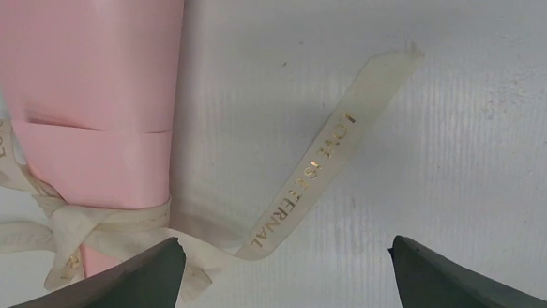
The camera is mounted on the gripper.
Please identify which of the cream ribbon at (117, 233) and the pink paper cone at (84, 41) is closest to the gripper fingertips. The cream ribbon.
